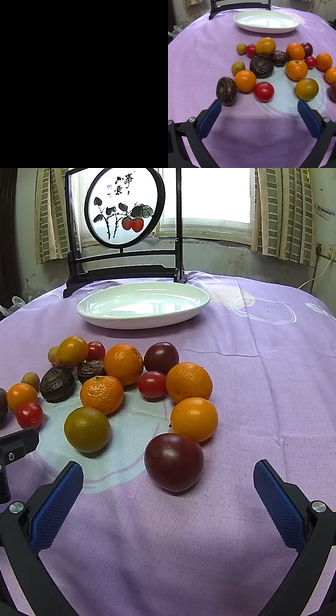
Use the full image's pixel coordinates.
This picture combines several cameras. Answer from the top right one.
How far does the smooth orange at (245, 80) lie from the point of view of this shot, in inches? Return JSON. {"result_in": 5.3}
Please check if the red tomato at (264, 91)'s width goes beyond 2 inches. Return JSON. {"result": false}
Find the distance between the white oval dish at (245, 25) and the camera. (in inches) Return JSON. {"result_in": 9.5}
